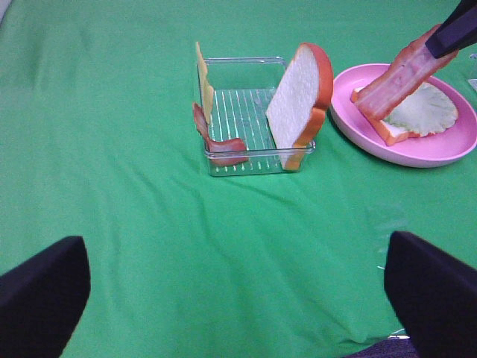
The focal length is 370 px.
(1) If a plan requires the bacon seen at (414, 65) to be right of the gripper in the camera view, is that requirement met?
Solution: yes
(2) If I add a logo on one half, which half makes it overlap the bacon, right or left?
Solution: right
